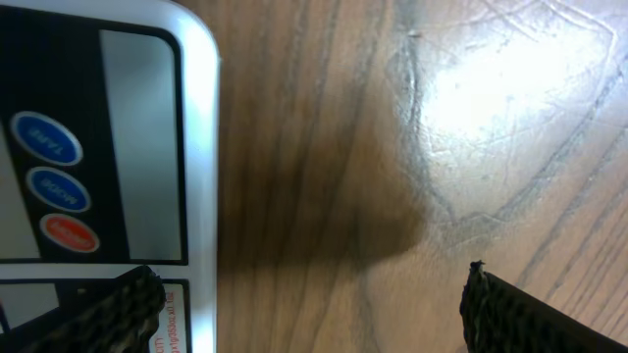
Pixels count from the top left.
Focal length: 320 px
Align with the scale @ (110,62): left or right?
left
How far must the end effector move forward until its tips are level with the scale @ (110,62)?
approximately 6 mm
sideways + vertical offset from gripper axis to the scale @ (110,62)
46 mm to the left and 64 mm up
